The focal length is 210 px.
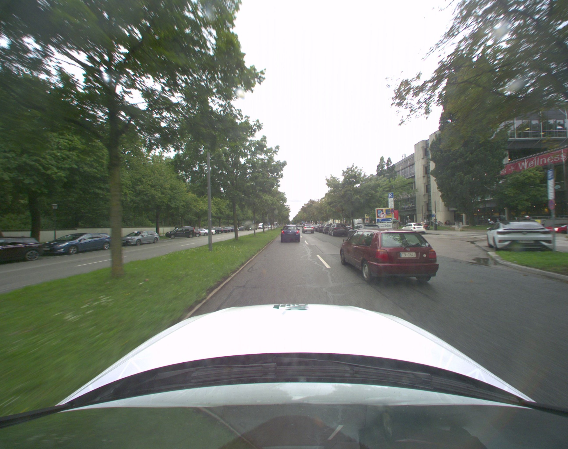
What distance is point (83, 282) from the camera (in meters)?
4.95

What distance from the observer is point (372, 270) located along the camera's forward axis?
200 inches

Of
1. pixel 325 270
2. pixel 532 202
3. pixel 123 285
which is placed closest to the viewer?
pixel 123 285

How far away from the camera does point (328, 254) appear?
34.9 feet

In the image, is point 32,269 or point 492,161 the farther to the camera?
point 492,161

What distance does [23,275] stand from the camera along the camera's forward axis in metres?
7.78

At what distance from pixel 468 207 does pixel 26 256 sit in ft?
145

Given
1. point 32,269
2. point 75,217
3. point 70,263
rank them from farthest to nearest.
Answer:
point 75,217, point 70,263, point 32,269

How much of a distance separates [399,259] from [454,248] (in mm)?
11670

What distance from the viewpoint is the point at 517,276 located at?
19.9 ft

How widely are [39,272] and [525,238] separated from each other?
20.6 meters

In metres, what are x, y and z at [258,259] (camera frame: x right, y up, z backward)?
(-1.29, -1.59, -9.39)

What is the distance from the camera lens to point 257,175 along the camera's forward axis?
13.1m

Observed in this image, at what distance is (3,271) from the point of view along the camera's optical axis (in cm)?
918

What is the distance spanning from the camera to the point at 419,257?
4.55 meters

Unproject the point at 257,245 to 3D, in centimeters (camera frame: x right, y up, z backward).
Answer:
(-200, -143, -1396)

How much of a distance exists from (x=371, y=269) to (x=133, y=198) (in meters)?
25.2

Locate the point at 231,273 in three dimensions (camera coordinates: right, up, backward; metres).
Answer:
(-1.65, -1.46, -6.22)

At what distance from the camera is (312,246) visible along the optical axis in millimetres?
14551

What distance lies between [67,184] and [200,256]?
15.8 metres

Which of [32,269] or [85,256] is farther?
[85,256]

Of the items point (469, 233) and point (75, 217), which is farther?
point (75, 217)

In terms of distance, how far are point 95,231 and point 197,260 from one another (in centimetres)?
3810
